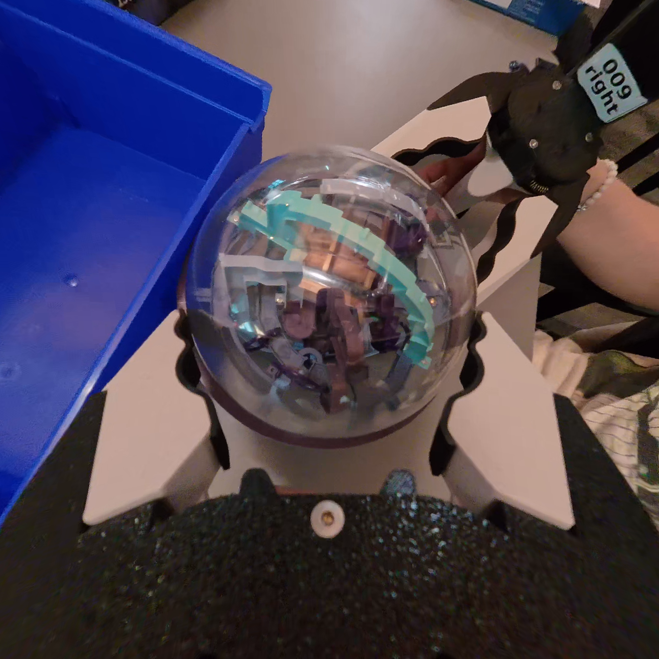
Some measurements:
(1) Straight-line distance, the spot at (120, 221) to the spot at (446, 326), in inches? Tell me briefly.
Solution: 10.6 inches
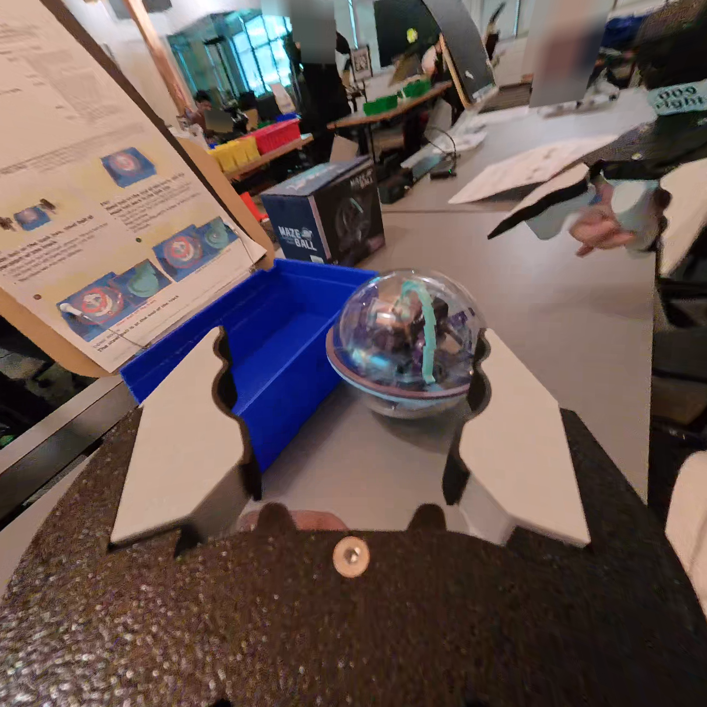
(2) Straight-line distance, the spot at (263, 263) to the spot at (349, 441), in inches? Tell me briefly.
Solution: 13.6 inches
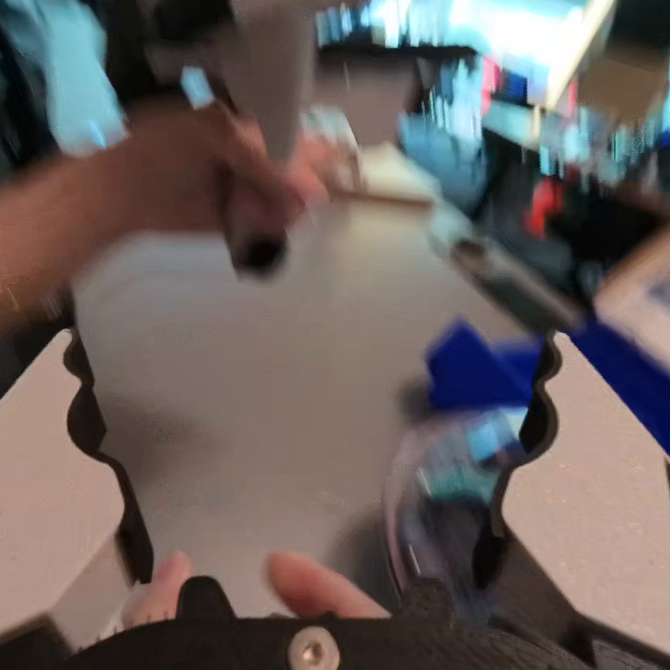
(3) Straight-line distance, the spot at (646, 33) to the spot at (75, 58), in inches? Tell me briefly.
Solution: 74.0 inches
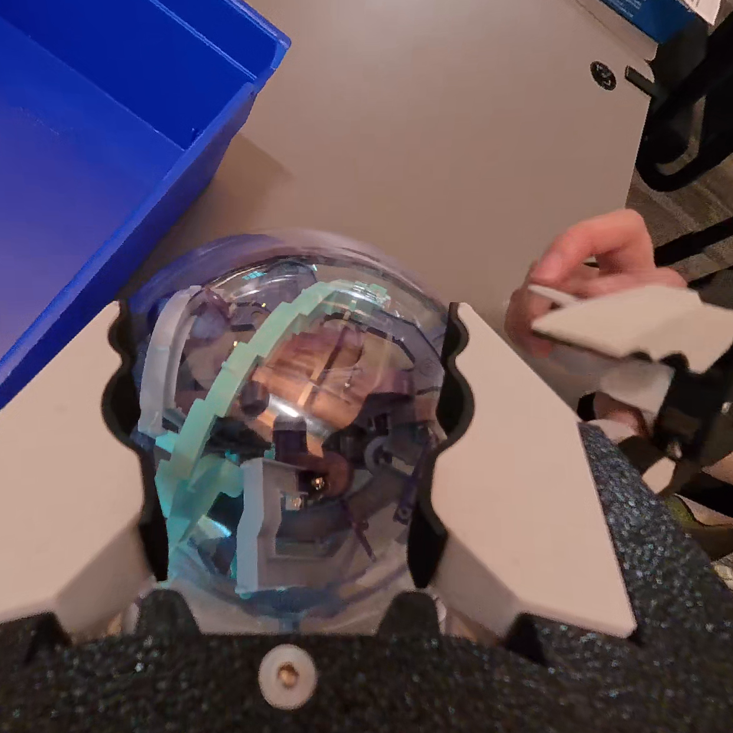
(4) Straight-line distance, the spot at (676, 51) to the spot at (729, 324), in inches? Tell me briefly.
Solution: 43.4 inches
